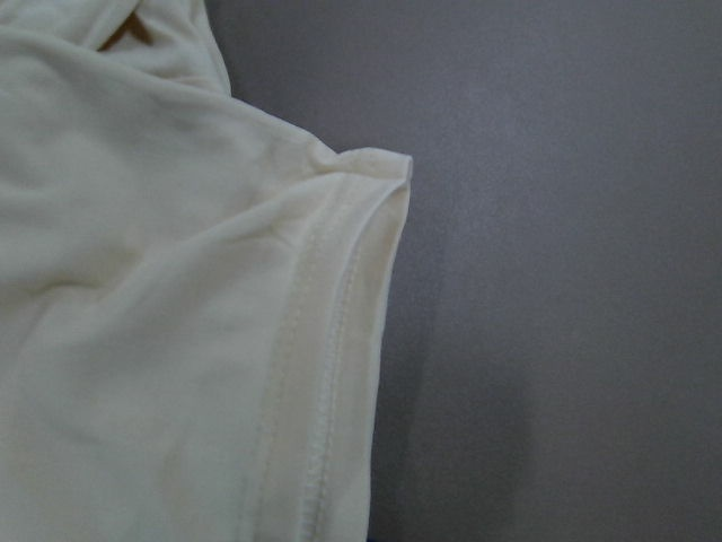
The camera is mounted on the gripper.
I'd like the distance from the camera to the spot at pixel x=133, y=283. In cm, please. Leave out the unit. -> 16.4
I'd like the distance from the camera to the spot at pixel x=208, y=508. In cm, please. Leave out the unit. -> 15.0
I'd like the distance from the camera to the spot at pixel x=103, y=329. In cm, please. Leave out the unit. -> 15.9
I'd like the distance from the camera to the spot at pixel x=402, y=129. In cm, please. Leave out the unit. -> 19.9
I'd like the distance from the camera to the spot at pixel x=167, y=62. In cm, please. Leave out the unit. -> 18.5
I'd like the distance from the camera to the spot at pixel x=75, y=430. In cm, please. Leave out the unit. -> 14.9
